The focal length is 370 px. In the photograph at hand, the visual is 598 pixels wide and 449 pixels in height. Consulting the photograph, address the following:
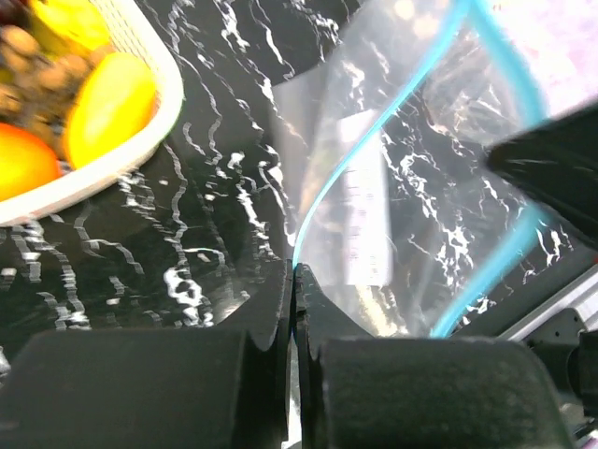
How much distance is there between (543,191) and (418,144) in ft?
1.057

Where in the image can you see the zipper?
(507, 54)

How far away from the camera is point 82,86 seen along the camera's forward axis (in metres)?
0.318

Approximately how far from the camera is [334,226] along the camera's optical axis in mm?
417

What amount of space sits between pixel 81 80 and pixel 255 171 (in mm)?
182

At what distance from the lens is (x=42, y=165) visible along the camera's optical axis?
29.3 cm

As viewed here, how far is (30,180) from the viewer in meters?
0.287

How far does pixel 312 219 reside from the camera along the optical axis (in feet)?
1.353

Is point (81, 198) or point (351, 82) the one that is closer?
point (81, 198)

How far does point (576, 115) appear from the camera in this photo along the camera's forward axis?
0.515ft

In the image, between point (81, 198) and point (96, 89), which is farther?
point (81, 198)

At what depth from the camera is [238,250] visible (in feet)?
1.246

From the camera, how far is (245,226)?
38.8 cm

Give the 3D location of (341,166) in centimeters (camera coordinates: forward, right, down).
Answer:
(44.0, 5.0, -7.5)

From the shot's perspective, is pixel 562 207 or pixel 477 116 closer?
pixel 562 207

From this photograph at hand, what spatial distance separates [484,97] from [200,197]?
0.383 m

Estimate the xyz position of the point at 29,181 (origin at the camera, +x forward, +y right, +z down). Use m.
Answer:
(0.286, -0.215, -0.037)

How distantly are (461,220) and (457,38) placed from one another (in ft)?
0.769
